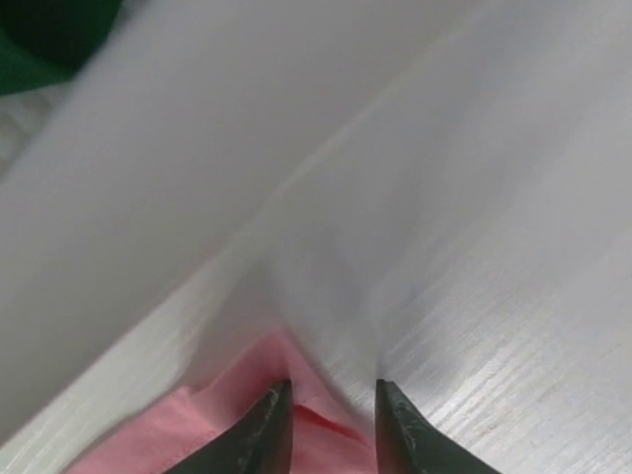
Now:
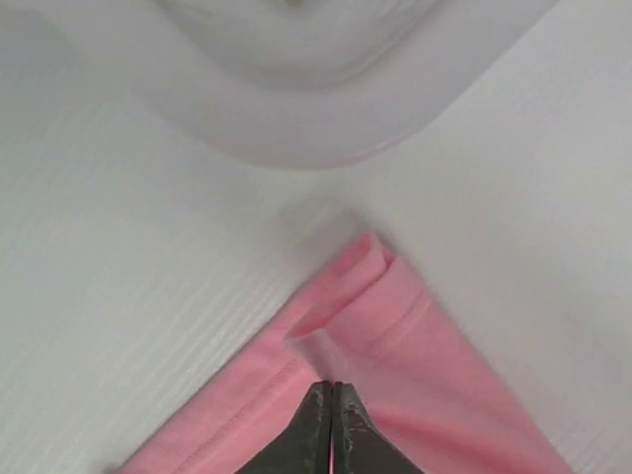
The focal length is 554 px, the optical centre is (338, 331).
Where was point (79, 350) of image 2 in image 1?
out of view
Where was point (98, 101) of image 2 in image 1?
out of view
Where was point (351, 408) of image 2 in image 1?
on the gripper
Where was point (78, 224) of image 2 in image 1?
out of view
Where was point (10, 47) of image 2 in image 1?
out of view
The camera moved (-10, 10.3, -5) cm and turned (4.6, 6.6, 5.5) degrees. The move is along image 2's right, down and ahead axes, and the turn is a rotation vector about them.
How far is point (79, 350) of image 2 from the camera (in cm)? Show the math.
Match in image 1: out of view, so can't triangulate
Depth by eye: about 20.9 cm
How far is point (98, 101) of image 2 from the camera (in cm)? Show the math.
Match in image 1: out of view, so can't triangulate
Depth by eye: about 18.7 cm
